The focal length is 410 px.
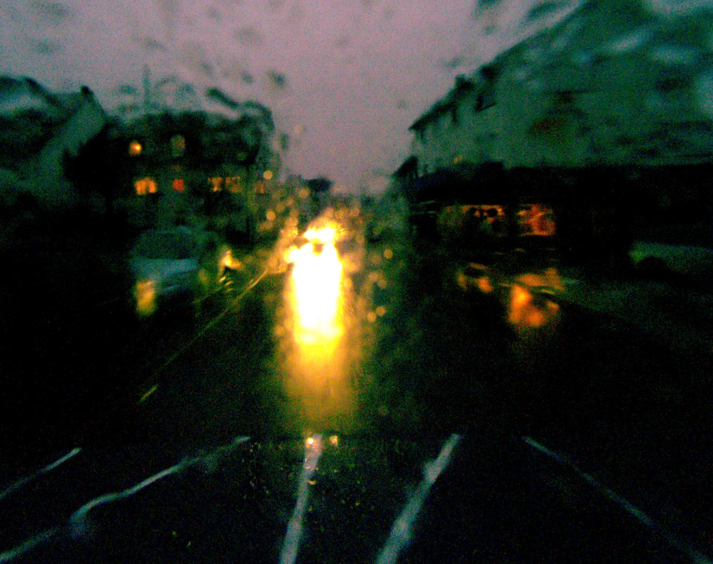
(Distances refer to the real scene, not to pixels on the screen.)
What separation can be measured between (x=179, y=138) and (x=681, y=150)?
3183cm

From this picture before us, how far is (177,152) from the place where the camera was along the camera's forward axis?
31507 millimetres

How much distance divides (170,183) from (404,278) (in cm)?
2651

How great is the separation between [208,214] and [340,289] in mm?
24817

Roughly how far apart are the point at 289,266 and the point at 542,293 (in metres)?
9.47

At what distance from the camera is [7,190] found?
28.4m

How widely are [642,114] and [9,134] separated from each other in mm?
41320

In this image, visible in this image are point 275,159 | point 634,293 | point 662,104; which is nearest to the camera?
point 634,293

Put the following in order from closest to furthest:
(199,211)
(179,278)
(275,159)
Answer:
(179,278) → (199,211) → (275,159)

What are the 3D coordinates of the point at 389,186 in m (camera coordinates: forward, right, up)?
(60.48, 4.59, 14.27)

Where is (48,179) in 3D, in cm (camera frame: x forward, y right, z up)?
(2877, -2388, 779)

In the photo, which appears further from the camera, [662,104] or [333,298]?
[662,104]

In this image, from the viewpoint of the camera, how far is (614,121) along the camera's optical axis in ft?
66.4

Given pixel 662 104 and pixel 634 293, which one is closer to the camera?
pixel 634 293

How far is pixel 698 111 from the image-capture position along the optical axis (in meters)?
20.0

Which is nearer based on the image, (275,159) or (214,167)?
(214,167)

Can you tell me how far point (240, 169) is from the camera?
3075cm

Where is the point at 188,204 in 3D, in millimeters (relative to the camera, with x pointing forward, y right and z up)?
(31461, -13670, 6168)

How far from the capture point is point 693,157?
66.9ft

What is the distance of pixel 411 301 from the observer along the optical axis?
8703 mm

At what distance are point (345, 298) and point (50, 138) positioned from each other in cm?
3222

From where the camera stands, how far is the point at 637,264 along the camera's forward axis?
463 inches

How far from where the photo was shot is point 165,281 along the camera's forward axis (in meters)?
6.21
